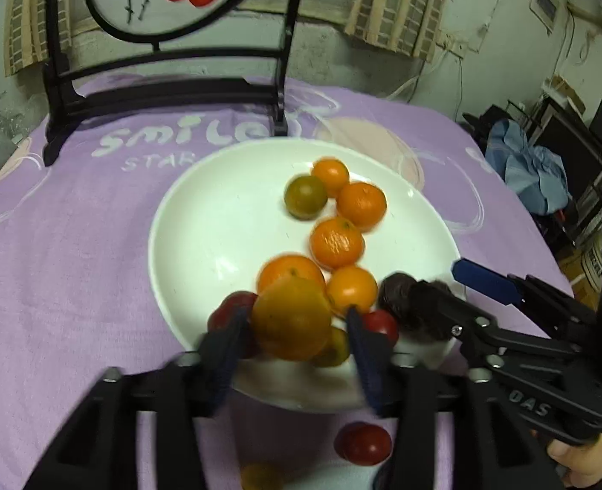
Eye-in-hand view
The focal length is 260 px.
Distance (the round orange citrus fruit seen at (x=292, y=318), the wide white ceramic plate seen at (x=209, y=237)) (centimetres) = 13.1
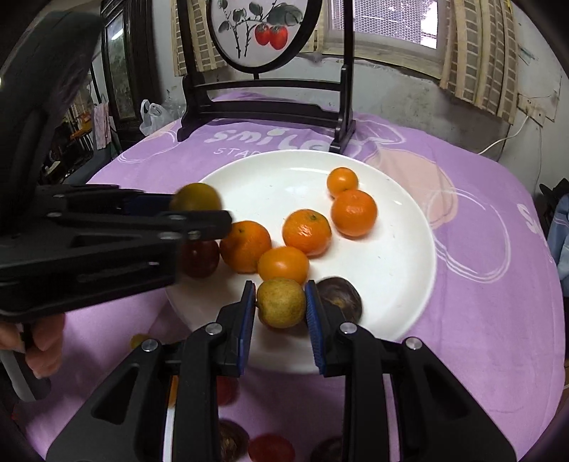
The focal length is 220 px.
Distance (the red fruit seen at (x=200, y=257), the plate seen at (x=402, y=248)) (centimetres) = 18.2
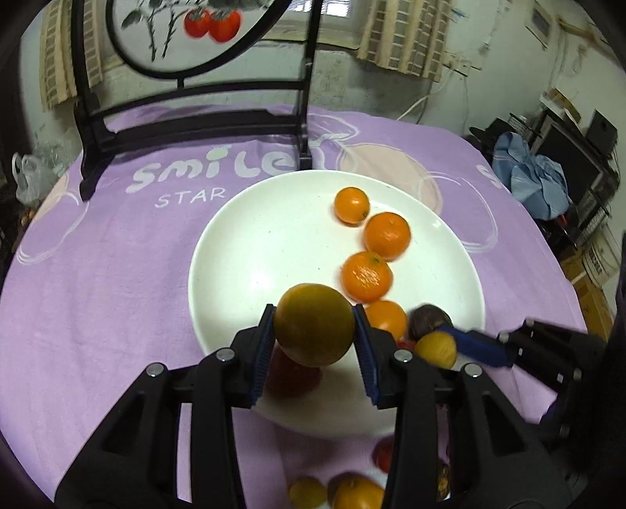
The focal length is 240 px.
Distance (the greenish-yellow citrus fruit seen at (x=313, y=325), the white plate seen at (x=273, y=250)) (centimetres) = 13.0
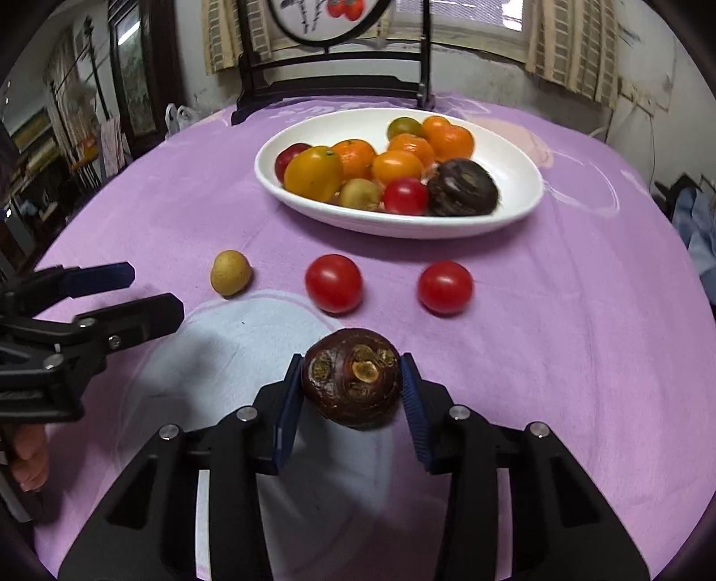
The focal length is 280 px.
Distance (the dark brown fruit seen at (x=352, y=376), the dark wooden chair seen at (x=324, y=87)) (centimetres) = 49.0
